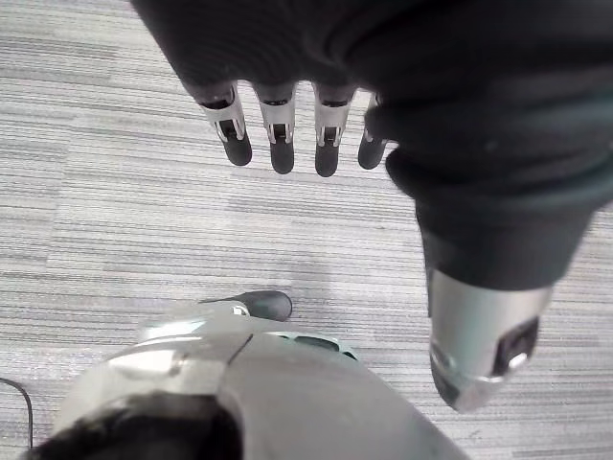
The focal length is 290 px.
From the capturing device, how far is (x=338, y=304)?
1.937 ft

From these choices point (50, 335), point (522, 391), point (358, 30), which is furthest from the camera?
point (522, 391)

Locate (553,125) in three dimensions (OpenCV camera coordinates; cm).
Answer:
(3.9, -1.9, 4.8)

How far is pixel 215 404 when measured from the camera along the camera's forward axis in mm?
125

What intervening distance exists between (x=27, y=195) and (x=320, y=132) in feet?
2.201

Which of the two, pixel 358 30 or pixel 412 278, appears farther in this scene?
pixel 412 278

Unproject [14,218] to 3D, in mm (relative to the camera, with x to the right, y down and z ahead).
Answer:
(-559, -36, 536)

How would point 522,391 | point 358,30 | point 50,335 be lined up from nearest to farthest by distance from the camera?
point 358,30
point 50,335
point 522,391

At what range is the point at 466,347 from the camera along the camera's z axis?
0.266 feet

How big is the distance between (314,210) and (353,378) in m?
0.473

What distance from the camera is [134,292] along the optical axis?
546mm

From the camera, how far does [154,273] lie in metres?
0.553

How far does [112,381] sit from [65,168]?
59.4 cm

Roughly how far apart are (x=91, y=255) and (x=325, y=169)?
0.557 m

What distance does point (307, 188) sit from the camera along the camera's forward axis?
2.029ft

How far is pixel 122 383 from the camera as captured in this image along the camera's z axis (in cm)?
14.5

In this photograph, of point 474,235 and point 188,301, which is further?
point 188,301

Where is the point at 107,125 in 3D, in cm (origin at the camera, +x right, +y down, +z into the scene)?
(-41.2, -22.5, 57.9)

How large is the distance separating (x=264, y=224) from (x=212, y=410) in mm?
485

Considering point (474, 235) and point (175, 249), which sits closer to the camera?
point (474, 235)

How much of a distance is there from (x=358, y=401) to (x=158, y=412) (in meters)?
0.089

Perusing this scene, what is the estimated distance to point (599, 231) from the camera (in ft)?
2.296

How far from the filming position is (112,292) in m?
0.541
